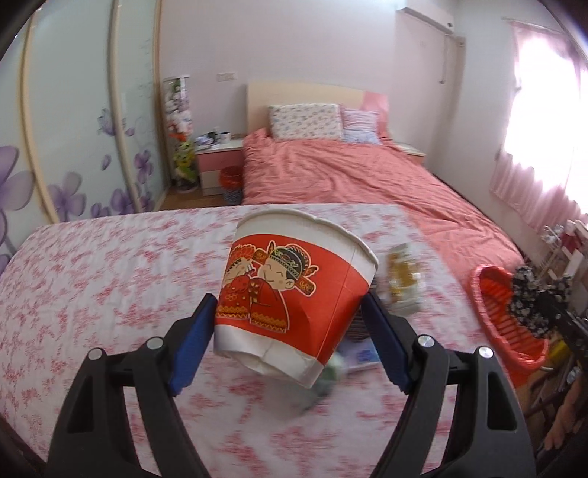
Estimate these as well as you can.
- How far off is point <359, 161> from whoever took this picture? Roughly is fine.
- About 161 cm.
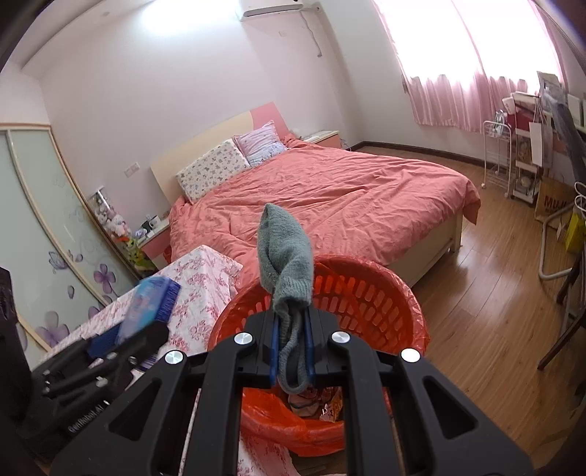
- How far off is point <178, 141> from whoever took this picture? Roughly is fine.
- About 194 cm.
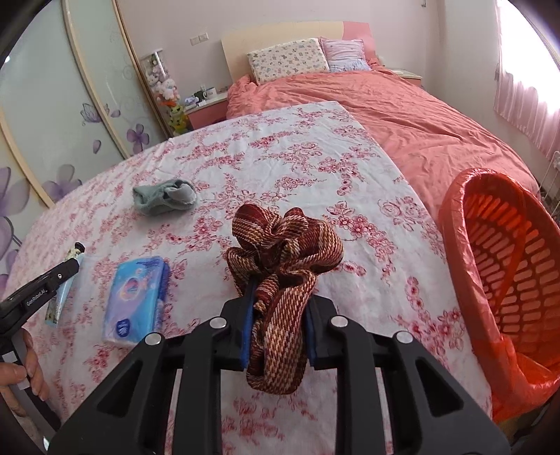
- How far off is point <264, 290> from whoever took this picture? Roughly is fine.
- About 10 cm.
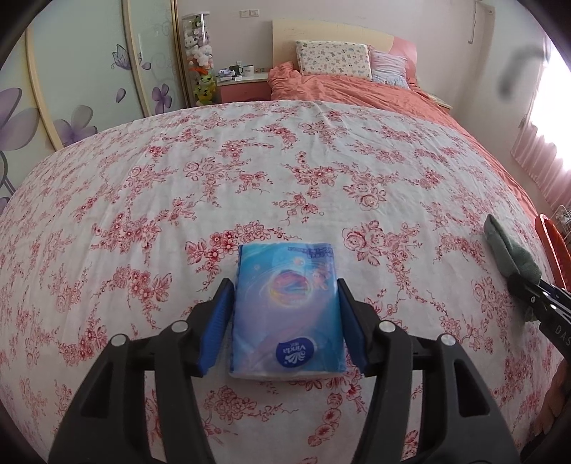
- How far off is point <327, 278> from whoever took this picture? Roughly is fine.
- About 11 cm.
